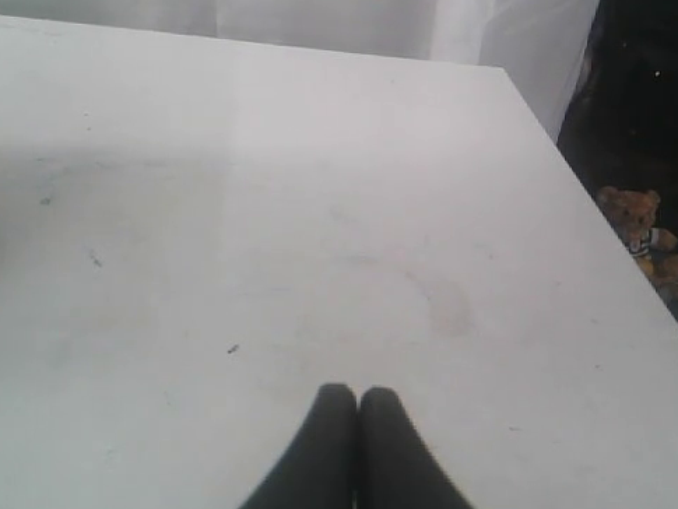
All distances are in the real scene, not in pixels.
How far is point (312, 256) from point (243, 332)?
79 mm

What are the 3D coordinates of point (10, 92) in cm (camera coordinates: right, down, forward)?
(-25.5, -12.6, 54.9)

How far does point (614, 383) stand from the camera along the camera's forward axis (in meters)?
0.361

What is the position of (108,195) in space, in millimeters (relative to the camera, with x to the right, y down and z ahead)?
(-148, -38, 448)

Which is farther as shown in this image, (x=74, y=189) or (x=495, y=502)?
(x=74, y=189)

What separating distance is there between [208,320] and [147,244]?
7.7 centimetres

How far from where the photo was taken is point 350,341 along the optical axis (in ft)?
1.189

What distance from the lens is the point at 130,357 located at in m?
0.336

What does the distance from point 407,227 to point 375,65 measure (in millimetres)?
296

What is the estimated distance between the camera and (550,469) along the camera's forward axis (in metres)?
0.311

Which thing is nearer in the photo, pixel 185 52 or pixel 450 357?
pixel 450 357

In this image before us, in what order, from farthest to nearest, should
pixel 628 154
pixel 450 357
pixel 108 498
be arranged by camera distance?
pixel 628 154, pixel 450 357, pixel 108 498

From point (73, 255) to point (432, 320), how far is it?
0.205 m

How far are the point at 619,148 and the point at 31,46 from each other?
1.900 meters

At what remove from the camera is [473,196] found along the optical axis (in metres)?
0.504

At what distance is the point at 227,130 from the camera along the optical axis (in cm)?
54.3

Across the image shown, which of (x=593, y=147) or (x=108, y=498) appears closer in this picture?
(x=108, y=498)

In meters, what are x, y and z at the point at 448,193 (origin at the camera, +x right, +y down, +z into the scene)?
(0.080, -0.045, 0.504)

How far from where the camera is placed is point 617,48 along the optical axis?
2.704 m

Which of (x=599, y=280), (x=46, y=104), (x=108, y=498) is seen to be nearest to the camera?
(x=108, y=498)

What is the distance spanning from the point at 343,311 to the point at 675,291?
1359 millimetres

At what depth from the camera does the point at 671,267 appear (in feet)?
5.038

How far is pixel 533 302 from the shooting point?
40.9cm
